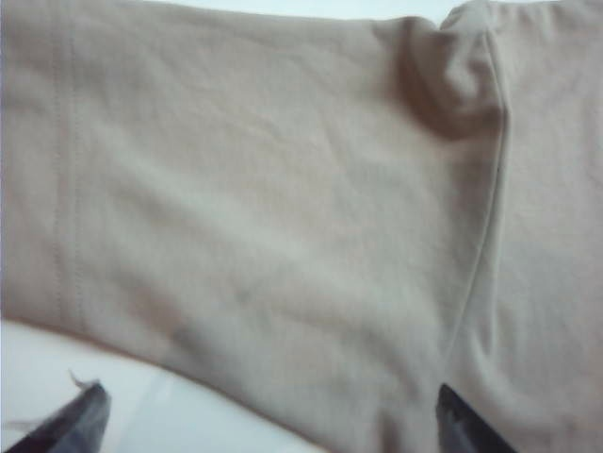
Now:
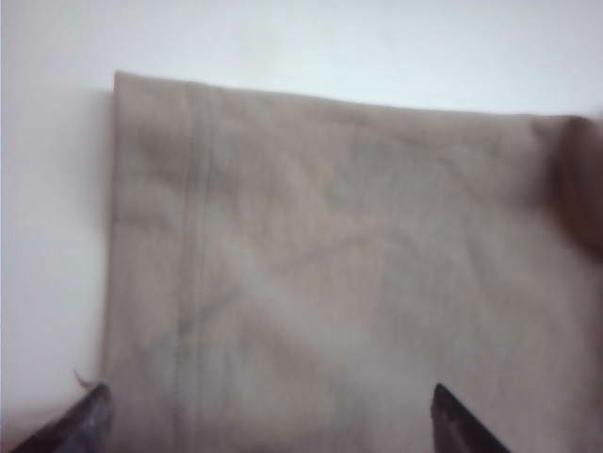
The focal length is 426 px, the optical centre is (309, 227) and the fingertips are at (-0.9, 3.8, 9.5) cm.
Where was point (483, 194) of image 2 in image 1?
[334, 86]
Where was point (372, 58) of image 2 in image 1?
out of view
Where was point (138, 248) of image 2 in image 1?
[18, 129]
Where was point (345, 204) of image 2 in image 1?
[209, 95]
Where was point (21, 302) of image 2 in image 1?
out of view
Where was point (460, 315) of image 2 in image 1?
[324, 187]
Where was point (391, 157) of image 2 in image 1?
[246, 54]
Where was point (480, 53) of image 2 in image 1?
out of view
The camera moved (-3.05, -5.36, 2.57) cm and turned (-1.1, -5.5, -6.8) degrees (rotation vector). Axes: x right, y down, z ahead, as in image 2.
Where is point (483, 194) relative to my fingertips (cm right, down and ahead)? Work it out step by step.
Same point in image 1: (334, 86)
Lens distortion: small
Corrected for the turn = (334, 86) rotated by (1.1, 5.5, 6.8) degrees = (393, 82)
Shift in y = 82 - 194 = -112 px
Pixels from centre = 82 - 227 = -145 px
Depth = (focal length * move down - pixels from centre * move ahead) / shift = (426 * (-5.36) - (-145) * 2.57) / (-112) = (-2283.36 - (-372.65)) / (-112) = -1910.71 / (-112) = 17.1 cm
Right of the camera = (x - centre x) * depth / focal length = (483 - 309) * 17.1 / 426 = 7.0 cm
Down from the camera = (y - centre y) * depth / focal length = (194 - 227) * 17.1 / 426 = -1.3 cm
From the fingertips = (right, down, depth) - fingertips = (7.0, -1.3, 17.1) - (-0.9, 3.8, 9.5) = (7.9, -5.1, 7.6) cm
Between the fingers? no
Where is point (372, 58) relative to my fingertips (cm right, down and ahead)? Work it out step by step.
Same point in image 1: out of view, so can't triangulate
Depth by eye ≈ 16.0 cm
Right of the camera = (x - centre x) * depth / focal length = (372 - 309) * 16.0 / 426 = 2.4 cm
Down from the camera = (y - centre y) * depth / focal length = (58 - 227) * 16.0 / 426 = -6.3 cm
From the fingertips = (right, down, depth) - fingertips = (2.4, -6.3, 16.0) - (-0.9, 3.8, 9.5) = (3.3, -10.1, 6.5) cm
Between the fingers? no
